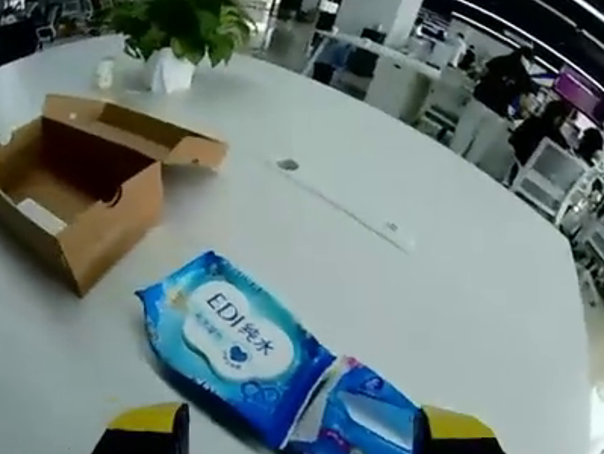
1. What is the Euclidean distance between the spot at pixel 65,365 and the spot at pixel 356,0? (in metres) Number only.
5.94
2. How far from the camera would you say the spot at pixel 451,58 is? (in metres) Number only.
4.57
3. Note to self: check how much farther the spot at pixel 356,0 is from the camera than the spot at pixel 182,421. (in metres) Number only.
4.34
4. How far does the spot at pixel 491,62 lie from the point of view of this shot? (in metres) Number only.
2.11
